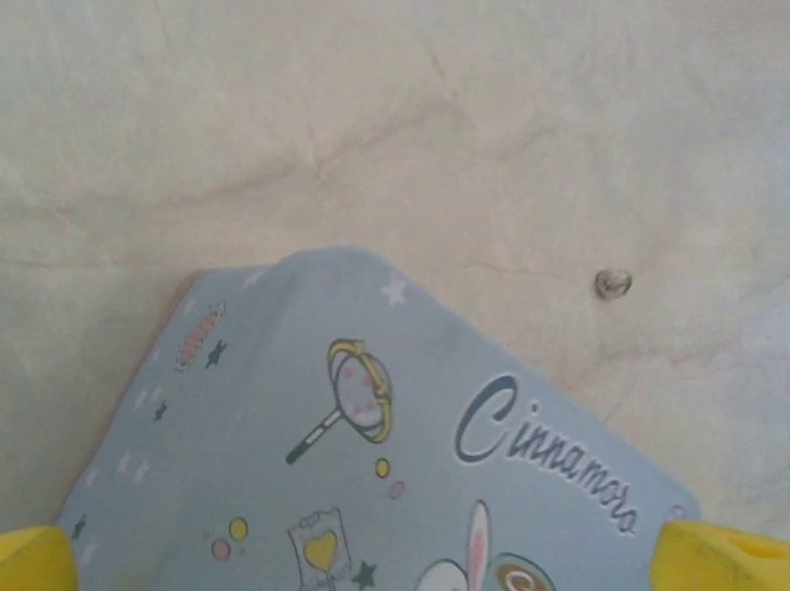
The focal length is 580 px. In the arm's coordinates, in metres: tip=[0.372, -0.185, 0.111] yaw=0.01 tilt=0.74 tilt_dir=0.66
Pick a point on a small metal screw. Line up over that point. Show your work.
Small metal screw: at (612, 284)
Where the gripper would land: (309, 526)
Error right in the image ≈ 0.215 m
Error up in the image ≈ 0.054 m
Image right, in the arm's axes = (cos(yaw), sin(yaw)) = (cos(0.01), sin(0.01)) = (1.000, 0.010)
Image up, in the arm's axes = (-sin(yaw), cos(yaw)) = (-0.010, 1.000)
Move = error right * image right + error up * image up = 0.215 * (1.000, 0.010) + 0.054 * (-0.010, 1.000) = (0.214, 0.056) m
Goal = tip + move = (0.372, -0.185) + (0.214, 0.056) = (0.586, -0.129) m
Distance to move = sqrt(0.214^2 + 0.056^2) = 0.221 m
Lined up before the move (within 0.02 m)? 0.221 >= 0.02, so no
